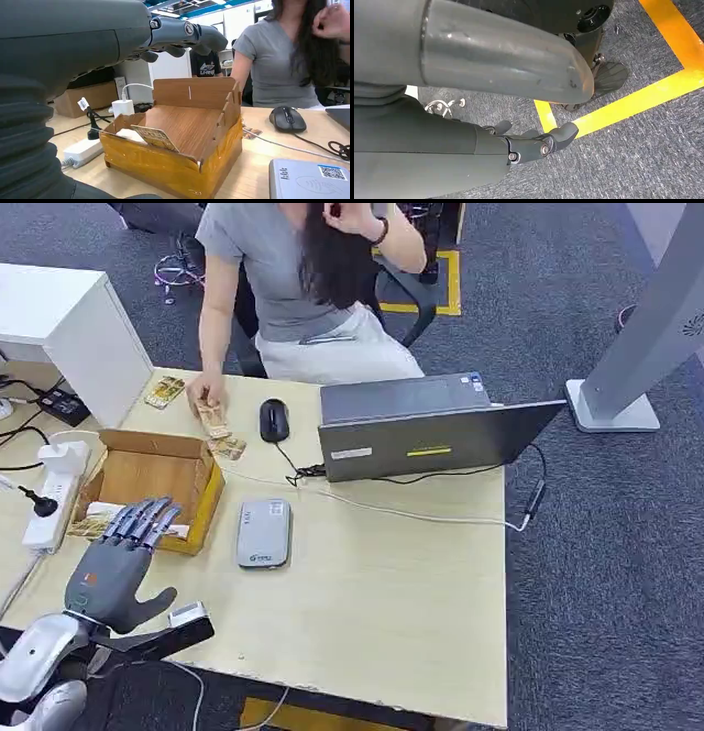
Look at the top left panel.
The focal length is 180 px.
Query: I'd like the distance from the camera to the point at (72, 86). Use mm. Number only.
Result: 732
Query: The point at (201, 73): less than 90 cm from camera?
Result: No
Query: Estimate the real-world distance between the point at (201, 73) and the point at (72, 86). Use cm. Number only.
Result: 158.6
